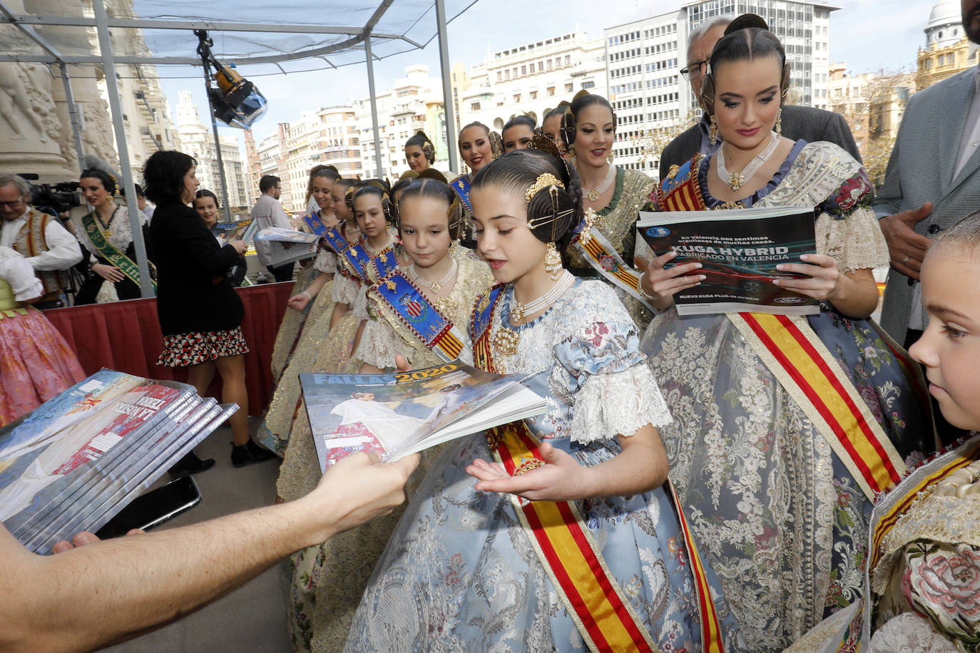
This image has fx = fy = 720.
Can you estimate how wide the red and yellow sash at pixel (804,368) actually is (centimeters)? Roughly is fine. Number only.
9

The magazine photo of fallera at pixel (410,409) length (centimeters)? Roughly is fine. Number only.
28

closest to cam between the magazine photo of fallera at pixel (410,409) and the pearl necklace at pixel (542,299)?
magazine photo of fallera

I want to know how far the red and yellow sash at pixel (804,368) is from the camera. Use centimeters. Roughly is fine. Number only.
118

